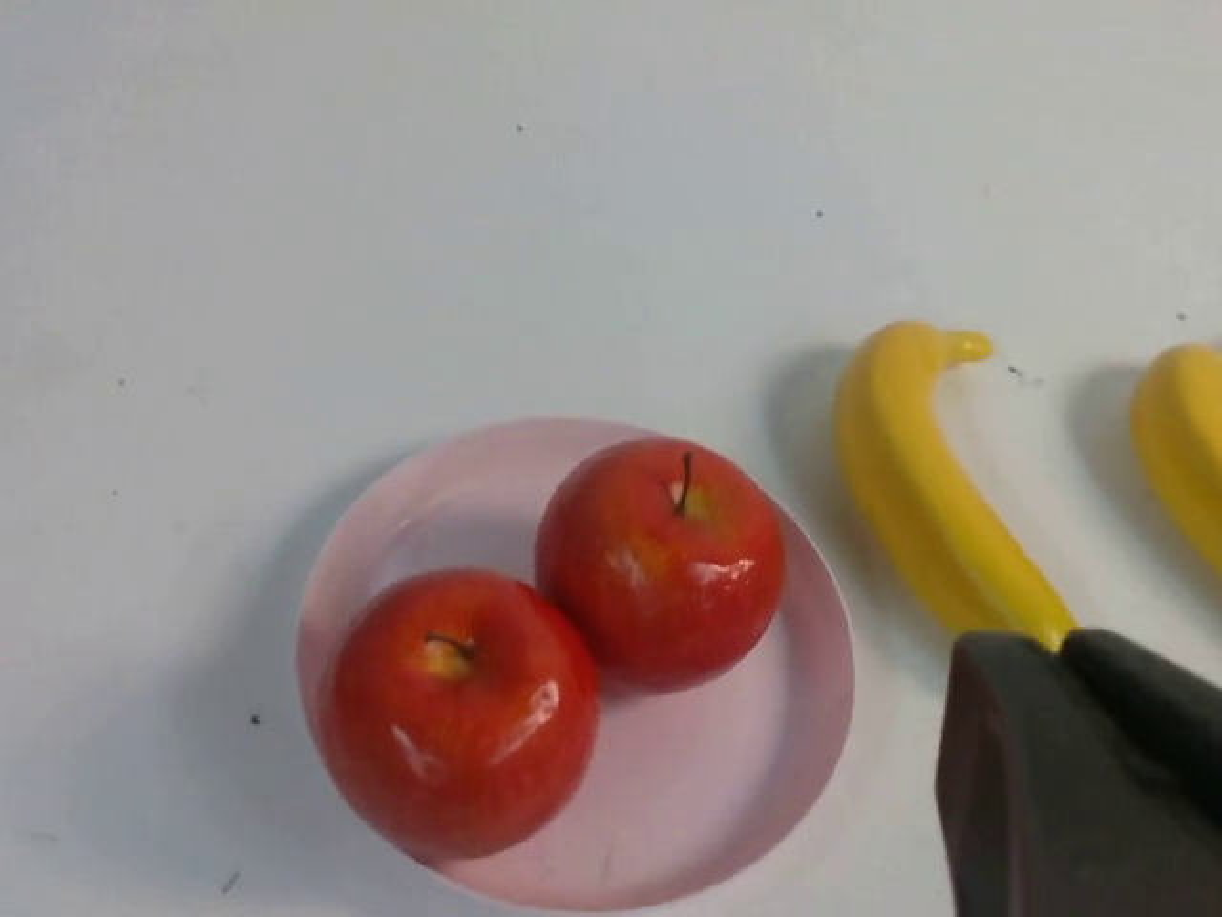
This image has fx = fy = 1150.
Which way the pink plate @ column 707, row 772 moves to reach the yellow skin @ column 957, row 554, left or right in the image: right.
Horizontal move in the image needed to bring the yellow skin @ column 957, row 554 to the apple @ column 461, row 688: left.
the on-screen vertical direction for getting the yellow skin @ column 957, row 554 to the pink plate @ column 707, row 772 is down
